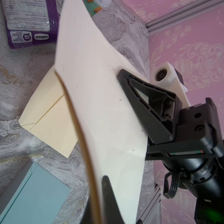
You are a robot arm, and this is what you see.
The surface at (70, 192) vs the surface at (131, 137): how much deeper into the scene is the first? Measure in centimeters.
13
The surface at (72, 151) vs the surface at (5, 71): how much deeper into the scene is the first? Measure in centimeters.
9
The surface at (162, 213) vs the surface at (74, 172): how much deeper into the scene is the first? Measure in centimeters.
41
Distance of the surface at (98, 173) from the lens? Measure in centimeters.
9
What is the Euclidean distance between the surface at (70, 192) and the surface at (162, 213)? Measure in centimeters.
64
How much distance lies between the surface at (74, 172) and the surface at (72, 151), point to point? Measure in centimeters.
5
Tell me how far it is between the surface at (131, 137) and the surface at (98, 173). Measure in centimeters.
5
